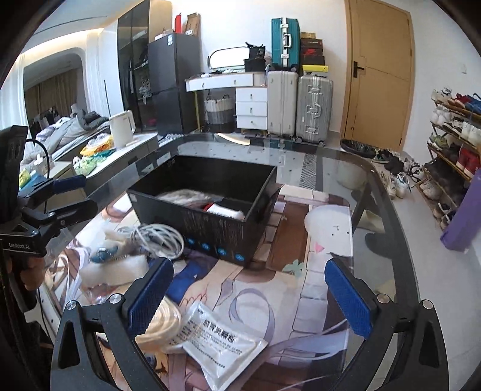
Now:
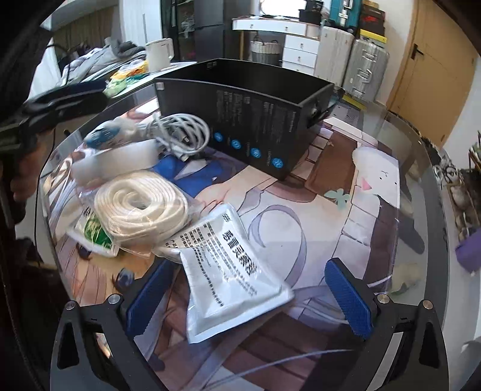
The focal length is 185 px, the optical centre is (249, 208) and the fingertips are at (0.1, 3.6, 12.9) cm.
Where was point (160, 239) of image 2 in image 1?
[164, 341]
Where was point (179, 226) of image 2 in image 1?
[177, 331]
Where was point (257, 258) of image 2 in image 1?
[235, 331]
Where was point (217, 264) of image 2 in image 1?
[208, 343]
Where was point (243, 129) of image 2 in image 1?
[208, 235]
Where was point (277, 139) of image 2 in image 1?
[235, 243]
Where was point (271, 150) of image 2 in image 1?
[233, 250]
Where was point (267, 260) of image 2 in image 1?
[246, 330]
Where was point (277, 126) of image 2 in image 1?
[233, 235]
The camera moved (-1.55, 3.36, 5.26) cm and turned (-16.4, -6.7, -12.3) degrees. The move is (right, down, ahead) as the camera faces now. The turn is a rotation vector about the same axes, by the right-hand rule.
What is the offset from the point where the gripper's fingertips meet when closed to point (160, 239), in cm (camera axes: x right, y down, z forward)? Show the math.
Match in image 1: (164, 341)
Lens distortion: too large to triangulate
Estimated depth: about 11.1 cm
Right of the camera: about -5.9 cm
Down from the camera: about 2.1 cm
Offset = (right, down, depth) - fingertips = (-5.9, 2.1, 11.1) - (0.1, 3.6, 12.9) = (-6.0, -1.5, -1.8) cm
Is that point where the fingertips would close? no
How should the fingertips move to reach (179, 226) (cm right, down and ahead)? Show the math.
Match in image 1: (177, 331)
Lens distortion: too large to triangulate
Estimated depth: about 11.6 cm
Right of the camera: about -4.6 cm
Down from the camera: about 1.2 cm
Offset = (right, down, depth) - fingertips = (-4.6, 1.2, 11.6) - (0.1, 3.6, 12.9) = (-4.7, -2.4, -1.3) cm
Is that point where the fingertips would close? no
